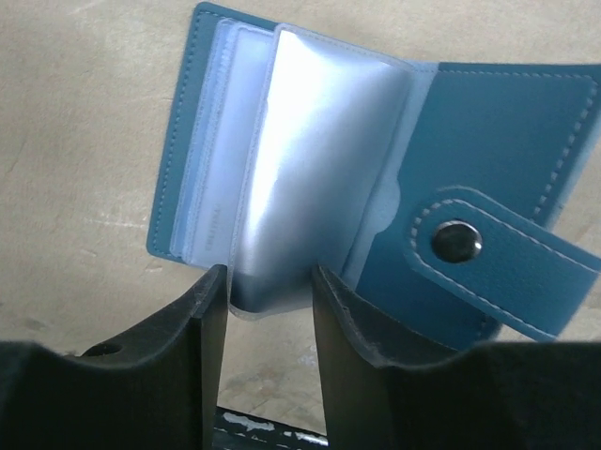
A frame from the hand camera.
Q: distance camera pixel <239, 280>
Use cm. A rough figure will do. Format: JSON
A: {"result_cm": 14}
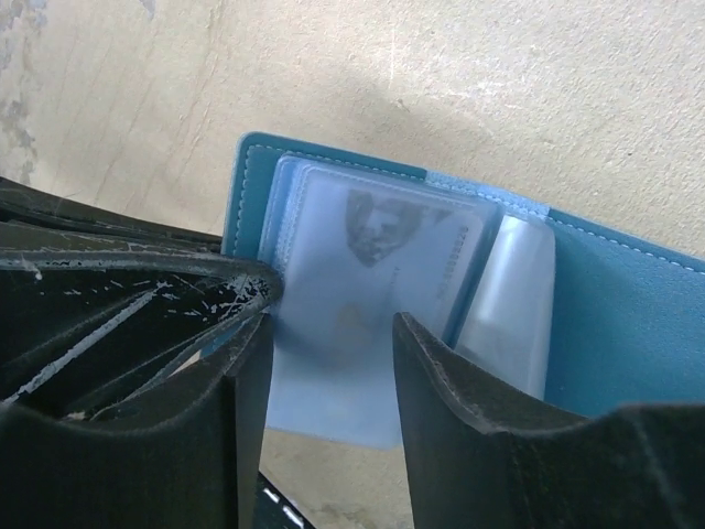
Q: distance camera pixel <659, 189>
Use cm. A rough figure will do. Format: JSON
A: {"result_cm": 13}
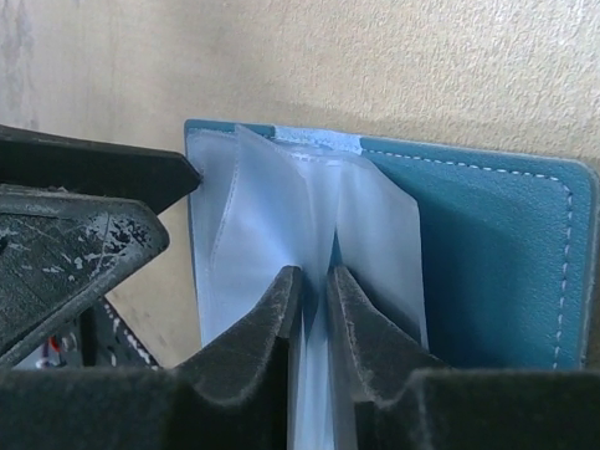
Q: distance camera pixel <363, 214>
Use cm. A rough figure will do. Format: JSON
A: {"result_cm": 13}
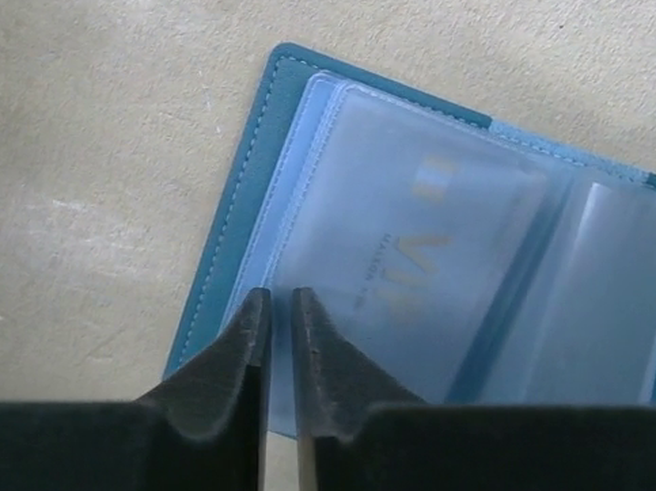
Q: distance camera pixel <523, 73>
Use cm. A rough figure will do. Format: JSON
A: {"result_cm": 15}
